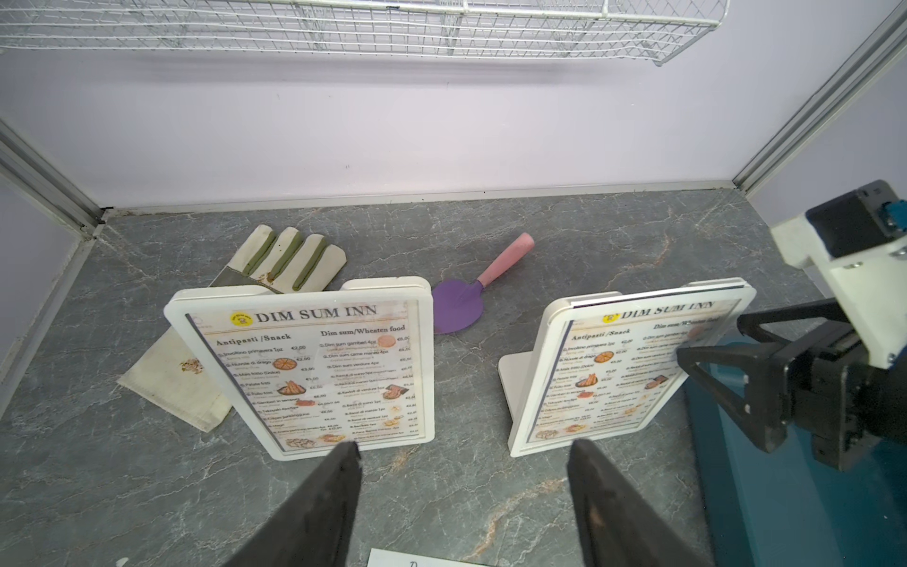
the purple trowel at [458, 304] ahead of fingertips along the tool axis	12.8in
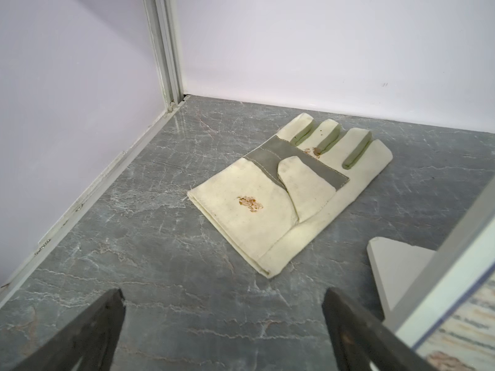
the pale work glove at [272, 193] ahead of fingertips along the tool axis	6.1in
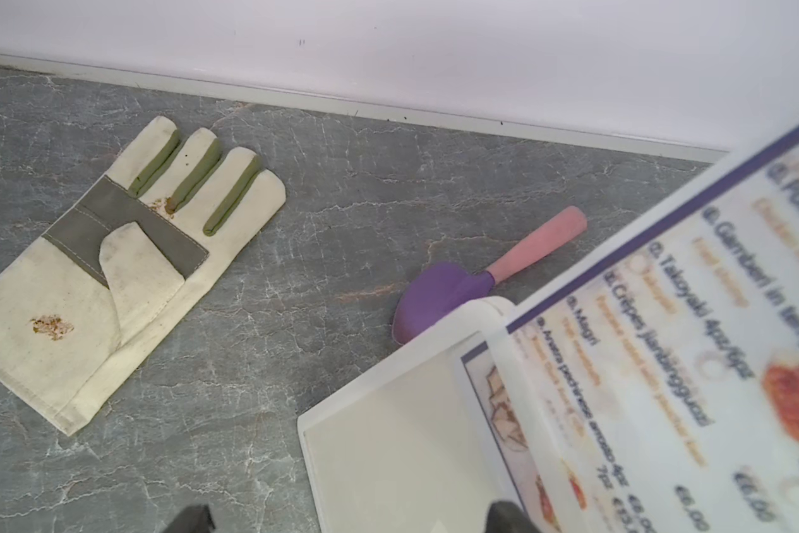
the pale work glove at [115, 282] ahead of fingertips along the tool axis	9.6in
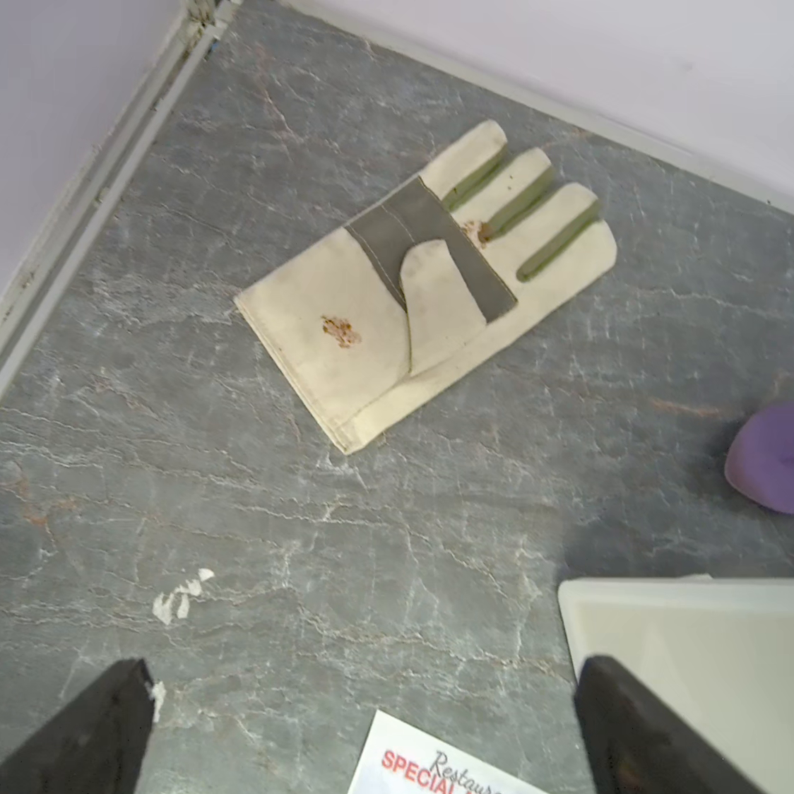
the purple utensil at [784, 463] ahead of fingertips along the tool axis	8.2in
